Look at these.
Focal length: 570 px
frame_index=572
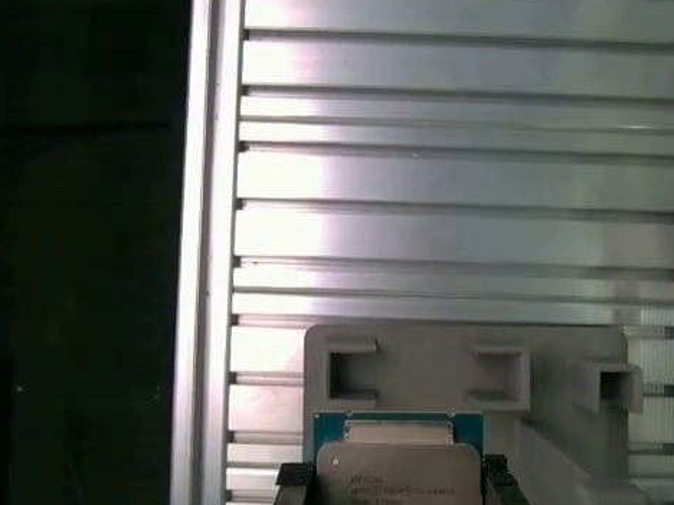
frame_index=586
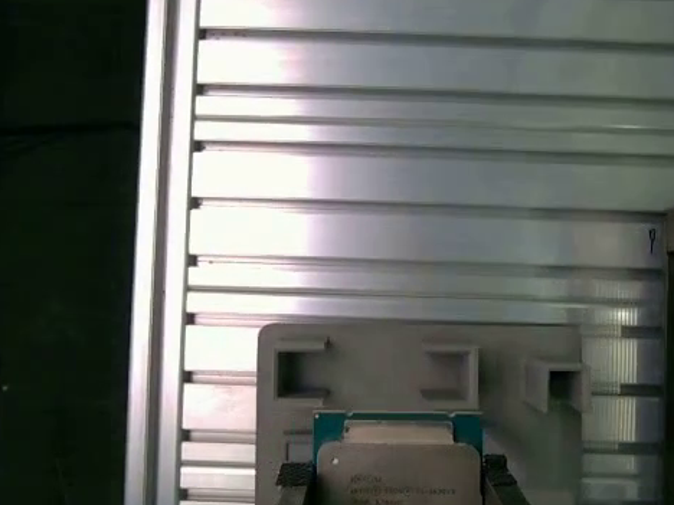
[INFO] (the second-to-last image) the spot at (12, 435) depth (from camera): 1.24 m
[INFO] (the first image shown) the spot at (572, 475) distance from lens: 0.27 m
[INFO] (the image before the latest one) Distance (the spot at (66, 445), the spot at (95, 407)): 0.10 m
